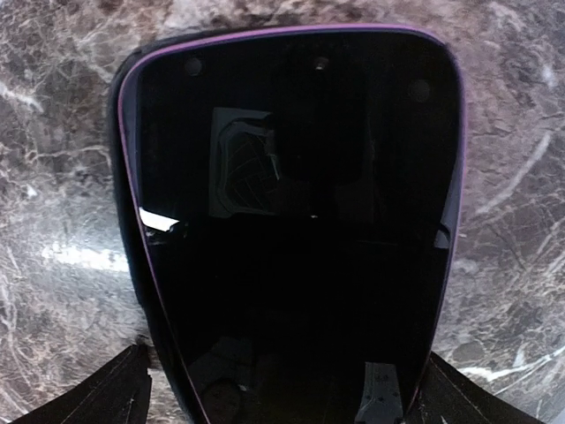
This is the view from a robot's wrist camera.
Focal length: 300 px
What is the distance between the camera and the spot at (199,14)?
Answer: 6.1 centimetres
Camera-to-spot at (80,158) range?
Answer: 7.2 centimetres
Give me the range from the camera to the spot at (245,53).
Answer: 6.5 centimetres
